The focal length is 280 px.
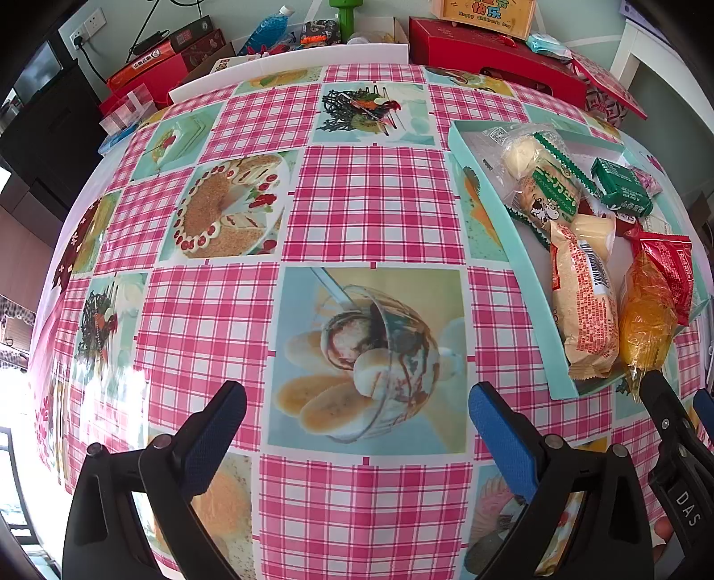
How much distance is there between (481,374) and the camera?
14.9cm

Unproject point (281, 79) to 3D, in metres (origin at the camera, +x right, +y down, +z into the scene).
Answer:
(-0.098, -0.299, 0.258)

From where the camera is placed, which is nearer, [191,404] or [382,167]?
[191,404]

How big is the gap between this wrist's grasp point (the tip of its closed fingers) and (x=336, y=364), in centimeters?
3.0

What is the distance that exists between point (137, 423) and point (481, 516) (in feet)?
0.832

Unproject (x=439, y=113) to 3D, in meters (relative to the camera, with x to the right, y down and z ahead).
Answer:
(0.090, -0.208, 0.231)

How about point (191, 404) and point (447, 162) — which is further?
point (447, 162)

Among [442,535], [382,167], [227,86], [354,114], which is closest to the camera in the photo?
[442,535]

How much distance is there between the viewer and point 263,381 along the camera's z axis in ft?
0.514

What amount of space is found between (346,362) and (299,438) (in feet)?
0.177

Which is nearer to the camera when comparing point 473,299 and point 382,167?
point 473,299

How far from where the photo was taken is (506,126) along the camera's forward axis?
0.627 feet

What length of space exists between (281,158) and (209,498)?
0.914ft

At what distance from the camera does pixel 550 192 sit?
0.148 m

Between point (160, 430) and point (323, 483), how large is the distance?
124 millimetres

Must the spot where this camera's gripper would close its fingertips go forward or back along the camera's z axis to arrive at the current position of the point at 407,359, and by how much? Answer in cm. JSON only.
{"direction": "forward", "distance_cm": 2.4}

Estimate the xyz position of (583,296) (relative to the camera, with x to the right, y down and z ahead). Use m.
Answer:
(0.137, -0.006, 0.123)

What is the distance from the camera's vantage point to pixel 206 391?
0.156m

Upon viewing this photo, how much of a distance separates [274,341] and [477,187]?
18.7 centimetres

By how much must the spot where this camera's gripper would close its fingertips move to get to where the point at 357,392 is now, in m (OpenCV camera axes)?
(0.001, 0.014, 0.021)

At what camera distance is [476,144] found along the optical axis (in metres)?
0.205

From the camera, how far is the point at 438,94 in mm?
237

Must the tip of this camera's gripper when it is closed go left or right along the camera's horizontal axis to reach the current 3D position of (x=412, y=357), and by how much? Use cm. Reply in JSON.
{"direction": "right", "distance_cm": 3.3}

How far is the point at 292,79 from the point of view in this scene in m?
0.256

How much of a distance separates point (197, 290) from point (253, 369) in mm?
78

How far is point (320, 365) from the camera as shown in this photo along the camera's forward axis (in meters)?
0.158

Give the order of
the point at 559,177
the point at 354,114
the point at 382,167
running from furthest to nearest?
the point at 354,114 → the point at 382,167 → the point at 559,177
